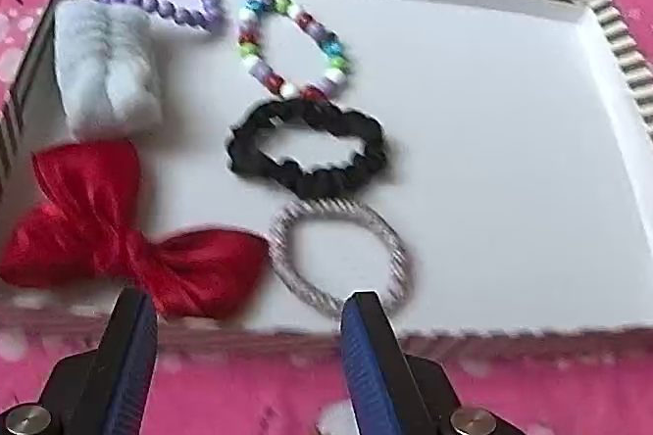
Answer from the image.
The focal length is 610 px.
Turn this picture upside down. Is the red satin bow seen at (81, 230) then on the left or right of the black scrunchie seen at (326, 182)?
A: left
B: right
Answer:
B
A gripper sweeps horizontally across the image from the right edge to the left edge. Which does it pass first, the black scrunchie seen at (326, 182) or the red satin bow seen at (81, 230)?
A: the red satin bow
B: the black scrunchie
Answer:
B
